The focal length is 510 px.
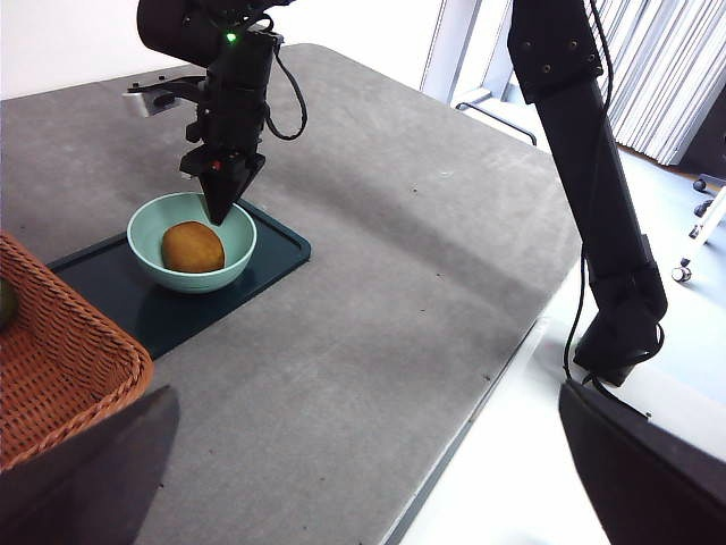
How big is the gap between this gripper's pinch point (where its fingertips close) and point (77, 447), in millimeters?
62

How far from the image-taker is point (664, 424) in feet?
1.75

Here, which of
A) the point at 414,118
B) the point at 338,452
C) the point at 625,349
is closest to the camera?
the point at 338,452

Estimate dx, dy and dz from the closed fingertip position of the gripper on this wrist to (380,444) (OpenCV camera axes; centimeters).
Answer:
(0.7, 12.1, 32.9)

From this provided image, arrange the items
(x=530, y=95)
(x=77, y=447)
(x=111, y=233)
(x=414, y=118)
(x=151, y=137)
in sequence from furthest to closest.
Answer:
(x=414, y=118), (x=151, y=137), (x=111, y=233), (x=530, y=95), (x=77, y=447)

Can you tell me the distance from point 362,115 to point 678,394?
2.252ft

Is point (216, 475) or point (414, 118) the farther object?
point (414, 118)

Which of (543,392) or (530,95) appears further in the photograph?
(543,392)

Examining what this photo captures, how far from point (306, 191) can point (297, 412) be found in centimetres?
37.0

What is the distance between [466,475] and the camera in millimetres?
450

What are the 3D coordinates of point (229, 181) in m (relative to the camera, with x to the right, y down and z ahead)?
(-0.138, -0.089, 0.500)

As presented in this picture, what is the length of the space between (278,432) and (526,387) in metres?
0.26

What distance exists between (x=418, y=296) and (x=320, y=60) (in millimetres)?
732

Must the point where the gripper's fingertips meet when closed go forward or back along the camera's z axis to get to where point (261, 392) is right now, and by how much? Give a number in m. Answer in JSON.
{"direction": "forward", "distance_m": 0.343}

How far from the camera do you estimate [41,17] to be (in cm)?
72.6

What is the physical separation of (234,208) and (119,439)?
1.588 ft

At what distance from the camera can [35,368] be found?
0.42 meters

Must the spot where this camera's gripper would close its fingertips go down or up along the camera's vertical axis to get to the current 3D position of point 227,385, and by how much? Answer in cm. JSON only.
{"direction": "down", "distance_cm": 7.2}

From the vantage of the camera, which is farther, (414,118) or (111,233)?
(414,118)

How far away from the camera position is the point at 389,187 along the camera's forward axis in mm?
793

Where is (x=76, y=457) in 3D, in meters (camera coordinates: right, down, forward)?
(-0.051, 0.032, 0.089)

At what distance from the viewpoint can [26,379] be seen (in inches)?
16.32

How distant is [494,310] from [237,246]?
309 mm

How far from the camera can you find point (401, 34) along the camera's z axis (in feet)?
5.18

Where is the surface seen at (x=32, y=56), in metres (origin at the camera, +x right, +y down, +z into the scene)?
(-0.490, -0.314, 0.744)

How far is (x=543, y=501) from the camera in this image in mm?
444

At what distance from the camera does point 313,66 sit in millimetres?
1099
